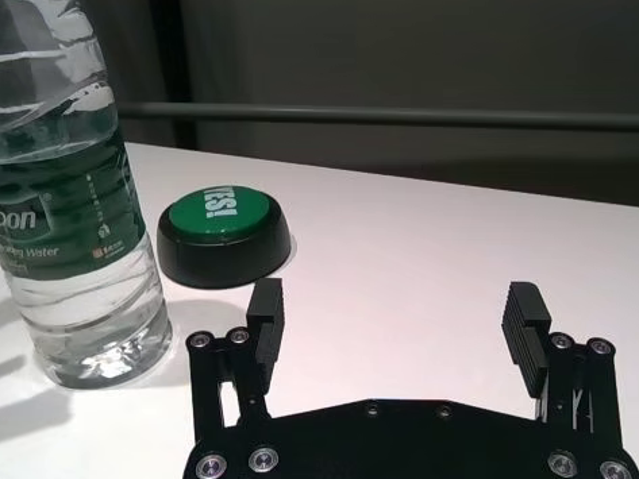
distance camera to the surface at (x=95, y=435) (metres): 0.249
bottle (x, y): (x=46, y=172)
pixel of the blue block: no blue block in view
